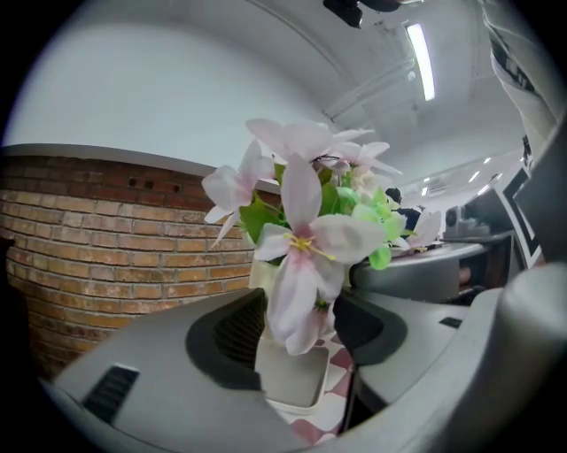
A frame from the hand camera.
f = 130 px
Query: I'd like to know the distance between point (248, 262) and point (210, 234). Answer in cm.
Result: 20.7
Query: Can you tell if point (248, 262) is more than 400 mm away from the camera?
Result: yes
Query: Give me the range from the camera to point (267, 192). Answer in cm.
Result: 72.4
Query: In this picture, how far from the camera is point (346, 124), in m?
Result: 1.862
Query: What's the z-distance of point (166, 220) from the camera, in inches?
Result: 15.5
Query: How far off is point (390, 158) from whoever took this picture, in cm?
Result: 223.5
